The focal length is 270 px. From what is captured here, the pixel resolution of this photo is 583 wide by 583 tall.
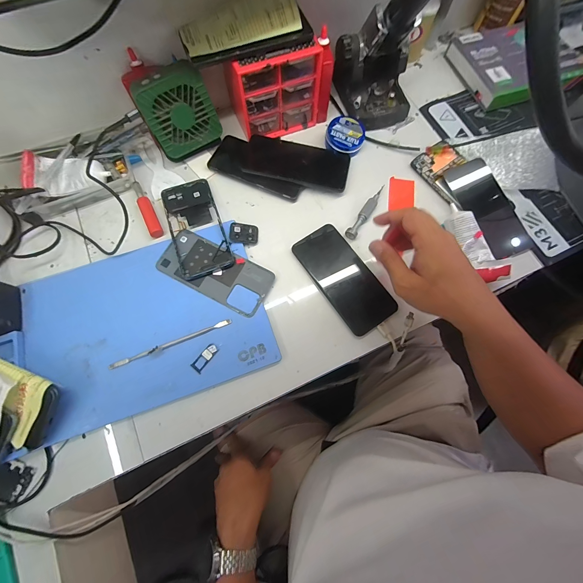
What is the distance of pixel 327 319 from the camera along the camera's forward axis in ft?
1.241

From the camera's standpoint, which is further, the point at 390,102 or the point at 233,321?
the point at 390,102

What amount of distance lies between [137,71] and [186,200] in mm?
177

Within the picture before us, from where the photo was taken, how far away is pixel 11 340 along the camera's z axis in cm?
34.9

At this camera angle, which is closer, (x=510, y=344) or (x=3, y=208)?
(x=510, y=344)

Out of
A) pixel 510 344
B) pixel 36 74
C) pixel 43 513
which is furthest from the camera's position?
pixel 36 74

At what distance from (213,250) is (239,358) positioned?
161 millimetres

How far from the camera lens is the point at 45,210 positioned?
41.9 cm

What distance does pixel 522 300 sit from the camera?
76.2 centimetres

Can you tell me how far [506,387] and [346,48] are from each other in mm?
514

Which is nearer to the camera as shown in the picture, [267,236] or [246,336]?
[246,336]

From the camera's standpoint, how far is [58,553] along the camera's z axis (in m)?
0.305

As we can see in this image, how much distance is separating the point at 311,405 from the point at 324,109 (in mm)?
570

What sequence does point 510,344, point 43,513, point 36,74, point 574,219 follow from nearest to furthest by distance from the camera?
point 510,344
point 43,513
point 36,74
point 574,219

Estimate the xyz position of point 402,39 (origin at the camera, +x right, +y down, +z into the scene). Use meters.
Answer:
(0.162, -0.368, 0.402)

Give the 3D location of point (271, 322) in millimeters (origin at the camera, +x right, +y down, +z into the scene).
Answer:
(-28, 42, 378)

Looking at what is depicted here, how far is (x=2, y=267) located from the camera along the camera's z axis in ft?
1.303

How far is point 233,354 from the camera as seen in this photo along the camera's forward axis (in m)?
0.357

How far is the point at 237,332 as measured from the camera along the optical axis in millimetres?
366

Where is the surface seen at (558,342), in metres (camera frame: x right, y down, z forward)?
(0.729, 0.138, 0.751)

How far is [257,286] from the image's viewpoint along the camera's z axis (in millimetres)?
386

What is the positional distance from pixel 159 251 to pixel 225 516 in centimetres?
38.7

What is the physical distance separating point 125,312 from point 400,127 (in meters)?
0.537
